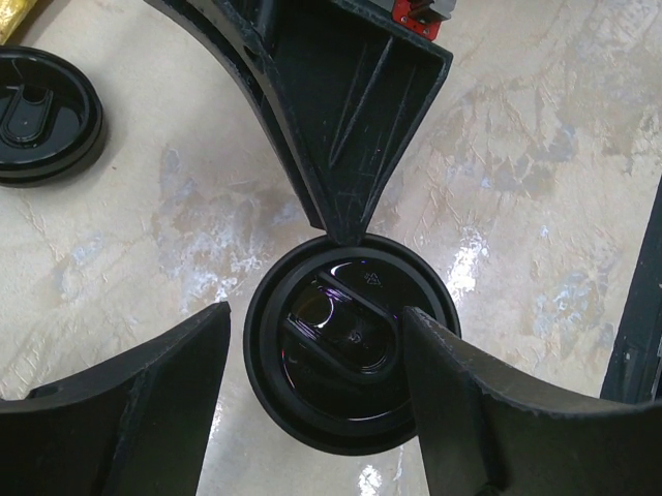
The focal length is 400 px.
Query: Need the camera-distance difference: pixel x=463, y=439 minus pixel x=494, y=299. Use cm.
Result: -19.0 centimetres
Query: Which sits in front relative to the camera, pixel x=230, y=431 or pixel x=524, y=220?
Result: pixel x=230, y=431
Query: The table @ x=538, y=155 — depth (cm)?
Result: 30.4 centimetres
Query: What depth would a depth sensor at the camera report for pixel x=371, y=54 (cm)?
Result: 13.6 centimetres
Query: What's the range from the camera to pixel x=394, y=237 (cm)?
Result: 27.8 centimetres
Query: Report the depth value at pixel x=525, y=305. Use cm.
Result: 27.4 centimetres
